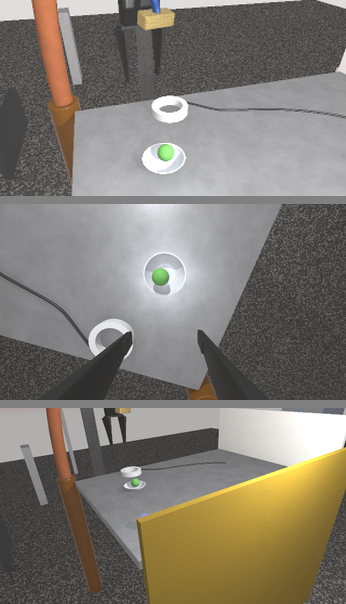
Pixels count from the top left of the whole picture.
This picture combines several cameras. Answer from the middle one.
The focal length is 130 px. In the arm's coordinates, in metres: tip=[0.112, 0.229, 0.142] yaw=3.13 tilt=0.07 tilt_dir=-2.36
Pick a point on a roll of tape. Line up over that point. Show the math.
Roll of tape: at (108, 323)
Spot straight below the gripper: (166, 302)
Offset right in the image ≈ -0.139 m
Offset up in the image ≈ -0.042 m
Image right, in the arm's axes = (cos(yaw), sin(yaw)) = (cos(3.13), sin(3.13)) = (-1.000, 0.012)
Image up, in the arm's axes = (-sin(yaw), cos(yaw)) = (-0.012, -1.000)
Move = offset right × image right + offset up × image up = -0.139 × (-1.000, 0.012) + (-0.042) × (-0.012, -1.000) = (0.140, 0.040) m
New position = tip + move = (0.112, 0.229) + (0.140, 0.040) = (0.252, 0.269) m
Length of the move = √(0.140² + 0.040²) = 0.146 m
Lined up already (within 0.02 m)? 0.146 ≥ 0.02, so no
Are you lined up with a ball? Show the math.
Ball: at (160, 276)
Spot straight below the gripper: (166, 302)
Offset right in the image ≈ -0.009 m
Offset up in the image ≈ 0.065 m
Image right, in the arm's axes = (cos(yaw), sin(yaw)) = (cos(3.13), sin(3.13)) = (-1.000, 0.012)
Image up, in the arm's axes = (-sin(yaw), cos(yaw)) = (-0.012, -1.000)
Move = offset right × image right + offset up × image up = -0.009 × (-1.000, 0.012) + 0.065 × (-0.012, -1.000) = (0.008, -0.065) m
New position = tip + move = (0.112, 0.229) + (0.008, -0.065) = (0.120, 0.164) m
Length of the move = √(0.008² + (-0.065)²) = 0.065 m
Lined up (within 0.02 m)? 0.065 ≥ 0.02, so no
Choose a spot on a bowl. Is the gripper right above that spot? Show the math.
Bowl: at (173, 269)
Spot straight below the gripper: (166, 302)
Offset right in the image ≈ 0.020 m
Offset up in the image ≈ 0.083 m
Image right, in the arm's axes = (cos(yaw), sin(yaw)) = (cos(3.13), sin(3.13)) = (-1.000, 0.012)
Image up, in the arm's axes = (-sin(yaw), cos(yaw)) = (-0.012, -1.000)
Move = offset right × image right + offset up × image up = 0.020 × (-1.000, 0.012) + 0.083 × (-0.012, -1.000) = (-0.021, -0.083) m
New position = tip + move = (0.112, 0.229) + (-0.021, -0.083) = (0.091, 0.146) m
Length of the move = √((-0.021)² + (-0.083)²) = 0.086 m
Lined up (within 0.02 m)? 0.086 ≥ 0.02, so no
